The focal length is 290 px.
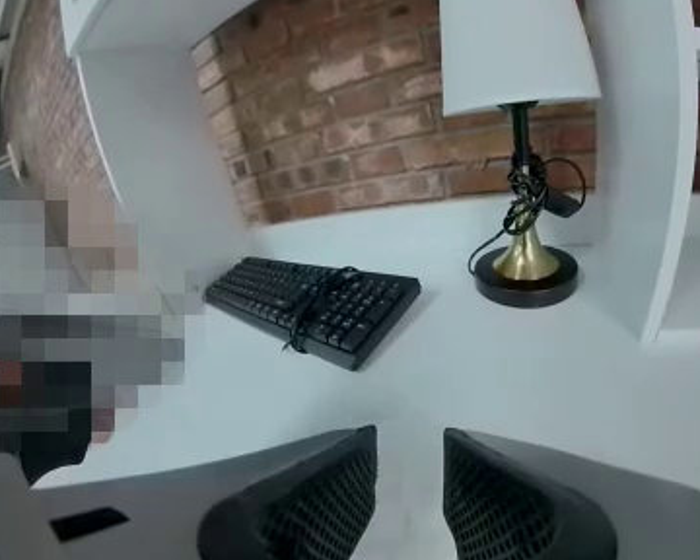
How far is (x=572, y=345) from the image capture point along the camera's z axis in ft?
0.711

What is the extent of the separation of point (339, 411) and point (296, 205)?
0.528m

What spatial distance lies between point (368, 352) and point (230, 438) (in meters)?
0.160

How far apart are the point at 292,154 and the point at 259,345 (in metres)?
0.416

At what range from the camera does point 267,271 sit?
525 mm

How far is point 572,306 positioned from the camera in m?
0.256

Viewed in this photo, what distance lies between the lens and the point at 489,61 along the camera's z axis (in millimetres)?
186

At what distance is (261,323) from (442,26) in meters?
0.409

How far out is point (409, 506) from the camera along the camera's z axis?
0.521ft

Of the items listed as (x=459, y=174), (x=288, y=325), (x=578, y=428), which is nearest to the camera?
(x=578, y=428)

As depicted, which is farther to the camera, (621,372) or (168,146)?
(168,146)

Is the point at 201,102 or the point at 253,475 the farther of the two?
the point at 201,102

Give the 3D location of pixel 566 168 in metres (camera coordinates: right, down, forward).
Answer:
(0.337, -0.186, 0.373)

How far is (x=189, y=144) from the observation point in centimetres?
55.4

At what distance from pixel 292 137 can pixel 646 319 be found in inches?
25.71

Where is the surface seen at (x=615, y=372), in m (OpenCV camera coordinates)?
(0.215, 0.077, 0.174)

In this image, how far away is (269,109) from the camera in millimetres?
583

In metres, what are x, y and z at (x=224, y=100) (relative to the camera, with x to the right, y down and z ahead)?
(-0.302, -0.409, 0.622)

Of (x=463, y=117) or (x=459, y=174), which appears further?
(x=459, y=174)

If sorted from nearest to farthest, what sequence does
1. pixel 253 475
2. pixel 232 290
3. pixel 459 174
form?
1. pixel 253 475
2. pixel 459 174
3. pixel 232 290

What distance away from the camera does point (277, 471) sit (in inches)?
2.92

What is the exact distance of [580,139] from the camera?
0.342 metres

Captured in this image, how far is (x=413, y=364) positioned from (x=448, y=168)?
0.362 meters
